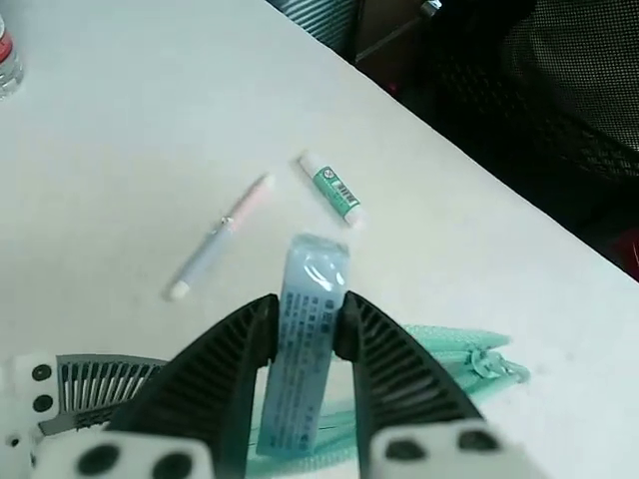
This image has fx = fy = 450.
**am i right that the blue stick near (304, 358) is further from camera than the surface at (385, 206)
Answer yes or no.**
no

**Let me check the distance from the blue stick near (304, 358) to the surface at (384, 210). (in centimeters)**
30.5 centimeters

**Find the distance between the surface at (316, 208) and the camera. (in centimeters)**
41.7 centimeters

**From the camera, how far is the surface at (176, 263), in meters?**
0.368 meters

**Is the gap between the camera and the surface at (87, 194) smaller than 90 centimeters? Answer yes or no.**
yes

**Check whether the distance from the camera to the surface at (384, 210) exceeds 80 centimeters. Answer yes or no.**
no

